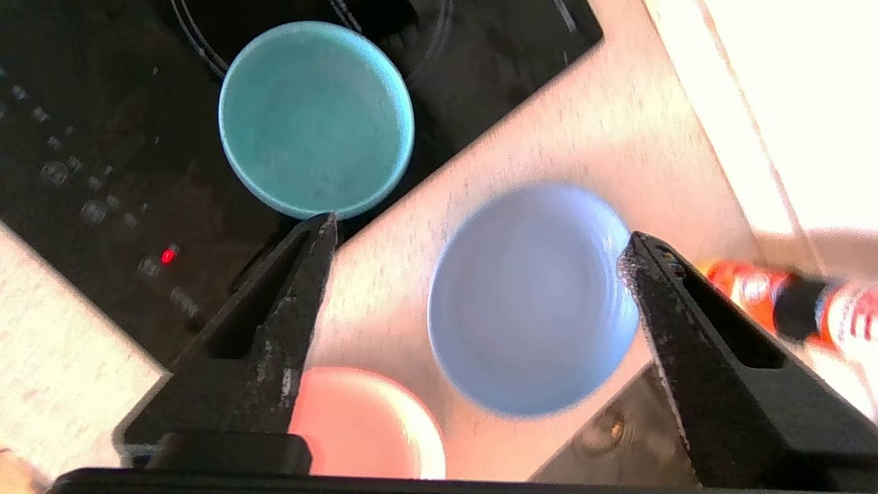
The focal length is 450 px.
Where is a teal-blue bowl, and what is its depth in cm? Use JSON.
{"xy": [315, 101], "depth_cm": 31.5}
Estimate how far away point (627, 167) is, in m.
0.416
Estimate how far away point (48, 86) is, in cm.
29.2
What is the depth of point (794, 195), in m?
0.433
